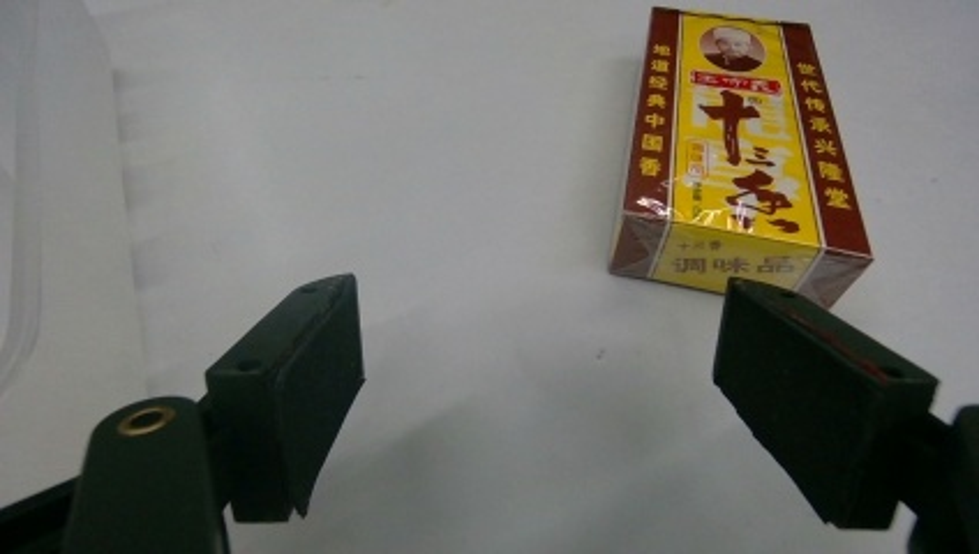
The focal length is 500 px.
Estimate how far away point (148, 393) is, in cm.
12.0
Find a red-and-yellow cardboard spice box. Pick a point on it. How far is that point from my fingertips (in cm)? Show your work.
Where the fingertips would meet: at (532, 310), depth ≈ 11.4 cm
Red-and-yellow cardboard spice box: at (740, 208), depth ≈ 12.5 cm
Forward = object depth - fingertip depth = 12.5 - 11.4 = 1.1 cm
Right of the fingertips ≈ 5.3 cm
Down from the fingertips ≈ -2.5 cm
Distance = sqrt(forward^2 + right^2 + down^2) = sqrt(1.1^2 + 5.3^2 + (-2.5)^2) = 6.0 cm
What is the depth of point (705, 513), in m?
0.104
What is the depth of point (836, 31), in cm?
22.9
